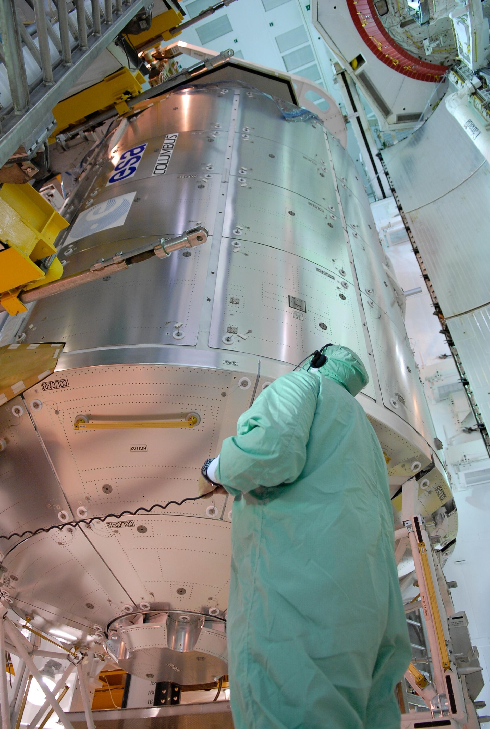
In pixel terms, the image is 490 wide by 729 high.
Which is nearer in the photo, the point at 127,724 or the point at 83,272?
the point at 83,272

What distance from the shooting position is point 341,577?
1.88 m

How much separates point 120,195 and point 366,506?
3.45 meters

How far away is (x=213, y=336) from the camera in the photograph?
3.23 metres

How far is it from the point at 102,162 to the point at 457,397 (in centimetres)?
660

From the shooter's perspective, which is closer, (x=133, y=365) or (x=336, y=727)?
(x=336, y=727)

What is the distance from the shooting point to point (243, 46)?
37.2 feet

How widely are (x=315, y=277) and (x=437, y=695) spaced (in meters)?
2.86

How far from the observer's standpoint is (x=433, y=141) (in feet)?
28.1

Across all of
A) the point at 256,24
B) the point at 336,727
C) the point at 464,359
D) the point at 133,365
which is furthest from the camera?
the point at 256,24

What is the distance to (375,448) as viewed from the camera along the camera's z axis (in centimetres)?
250

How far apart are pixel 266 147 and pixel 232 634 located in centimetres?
425

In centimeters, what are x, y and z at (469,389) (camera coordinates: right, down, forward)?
(273, 31, 638)

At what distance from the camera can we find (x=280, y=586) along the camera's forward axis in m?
1.88

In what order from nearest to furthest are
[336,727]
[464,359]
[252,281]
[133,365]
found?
[336,727]
[133,365]
[252,281]
[464,359]

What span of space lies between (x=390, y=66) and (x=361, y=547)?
9.01 metres

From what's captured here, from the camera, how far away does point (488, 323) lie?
6.73m

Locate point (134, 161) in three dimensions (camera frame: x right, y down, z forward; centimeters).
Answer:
(-101, -186, 482)

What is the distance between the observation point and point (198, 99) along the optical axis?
17.7ft

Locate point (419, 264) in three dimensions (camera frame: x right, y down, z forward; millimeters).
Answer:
(2564, -1474, 7699)

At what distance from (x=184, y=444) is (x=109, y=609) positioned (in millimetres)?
1416

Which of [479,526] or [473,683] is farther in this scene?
[479,526]

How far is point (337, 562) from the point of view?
1914 millimetres
